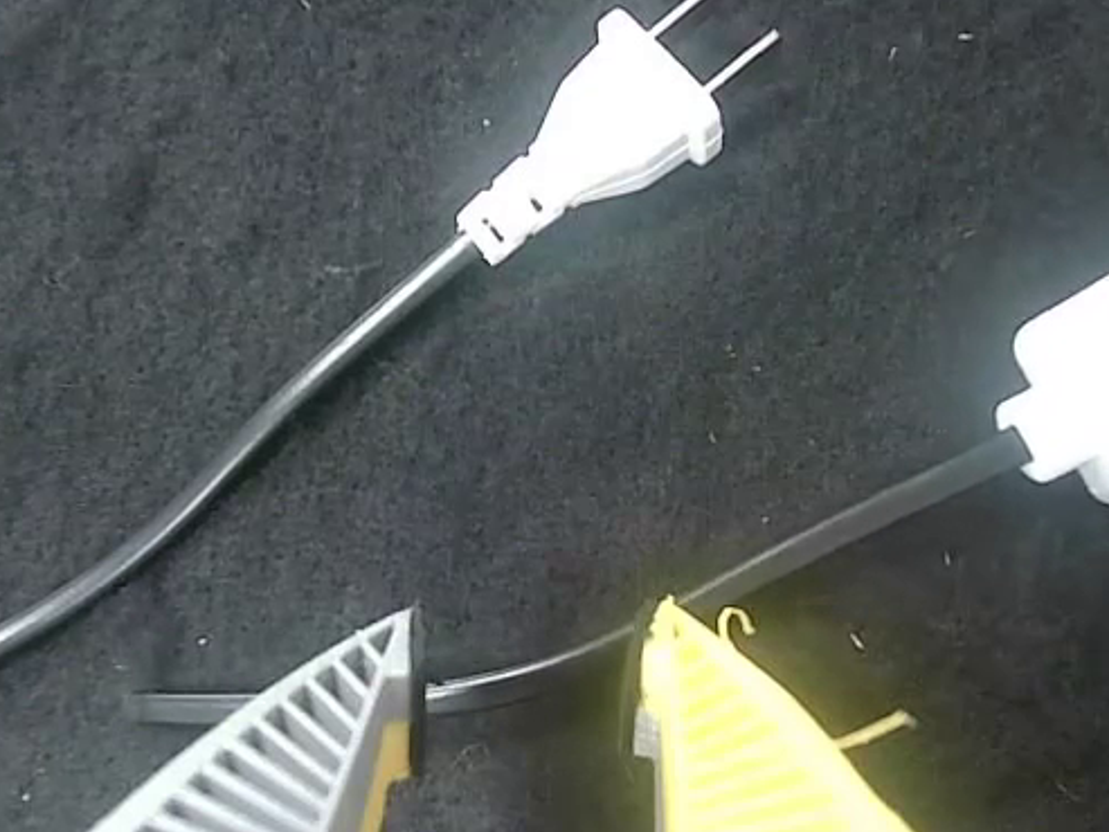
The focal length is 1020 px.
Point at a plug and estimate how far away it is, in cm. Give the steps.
Location: (626, 115)
Opposite edges: (559, 88), (669, 169)
Span in pixels = √((669 − 559)² + (169 − 88)²) = 137 px
True span ≈ 2.0 cm
Depth = focal length × true span ÷ span in pixels = 1020 × 2.0 ÷ 137 = 14.9 cm
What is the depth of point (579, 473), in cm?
15.0
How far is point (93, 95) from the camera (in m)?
0.173
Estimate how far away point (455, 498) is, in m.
0.152
